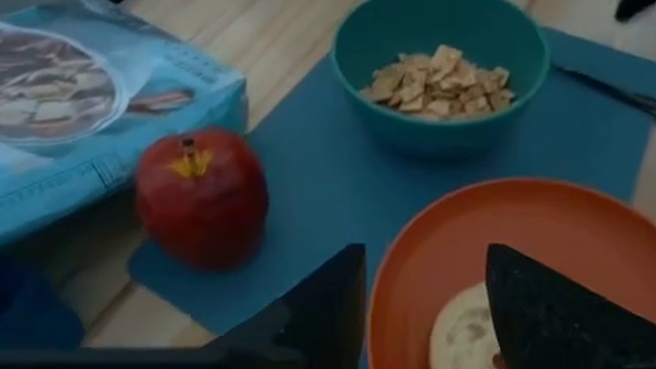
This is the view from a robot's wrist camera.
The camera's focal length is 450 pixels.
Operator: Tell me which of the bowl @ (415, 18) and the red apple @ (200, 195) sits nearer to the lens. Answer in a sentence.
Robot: Out of the bowl @ (415, 18) and the red apple @ (200, 195), closest to the camera is the red apple.
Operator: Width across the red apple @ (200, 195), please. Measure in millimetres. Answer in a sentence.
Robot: The span of the red apple @ (200, 195) from edge to edge is 67 millimetres.
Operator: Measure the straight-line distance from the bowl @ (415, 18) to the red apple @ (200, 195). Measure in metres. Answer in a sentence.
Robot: The distance of the bowl @ (415, 18) from the red apple @ (200, 195) is about 0.231 metres.
